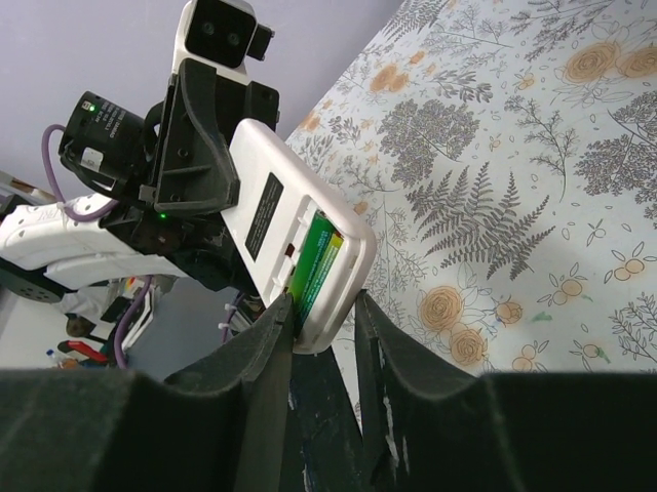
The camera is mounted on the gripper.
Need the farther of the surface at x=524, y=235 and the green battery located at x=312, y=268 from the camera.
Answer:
surface at x=524, y=235
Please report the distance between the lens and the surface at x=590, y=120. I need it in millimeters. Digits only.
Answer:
305
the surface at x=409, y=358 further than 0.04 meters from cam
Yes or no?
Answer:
Yes.
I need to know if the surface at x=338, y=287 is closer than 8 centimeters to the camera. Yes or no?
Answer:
No.
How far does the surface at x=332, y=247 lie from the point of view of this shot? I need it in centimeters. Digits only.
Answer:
13.6
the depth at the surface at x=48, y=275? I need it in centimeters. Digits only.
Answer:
48.8
